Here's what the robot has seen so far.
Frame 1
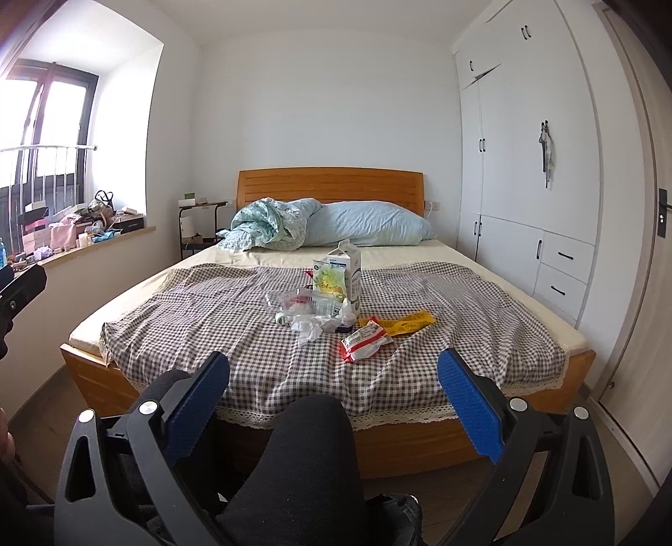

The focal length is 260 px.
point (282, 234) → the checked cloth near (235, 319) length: 0.9 m
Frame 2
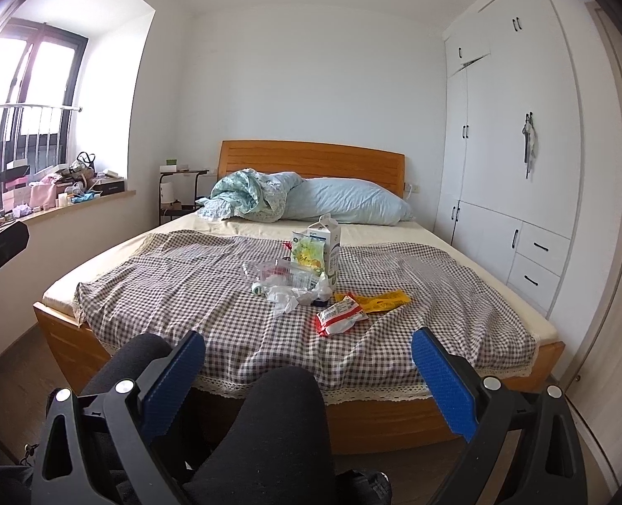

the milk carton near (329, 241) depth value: 0.6 m
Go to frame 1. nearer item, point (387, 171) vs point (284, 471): Point (284, 471)
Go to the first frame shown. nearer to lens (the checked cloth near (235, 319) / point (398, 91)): The checked cloth near (235, 319)
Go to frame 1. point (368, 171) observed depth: 2.2 m
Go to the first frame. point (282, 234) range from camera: 1.5 m
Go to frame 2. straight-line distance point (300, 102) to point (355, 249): 1.7 m
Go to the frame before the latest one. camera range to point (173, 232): 2.0 m
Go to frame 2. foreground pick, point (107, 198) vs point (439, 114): Point (107, 198)
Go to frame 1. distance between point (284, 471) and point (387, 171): 2.4 m
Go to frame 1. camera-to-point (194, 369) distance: 0.5 m
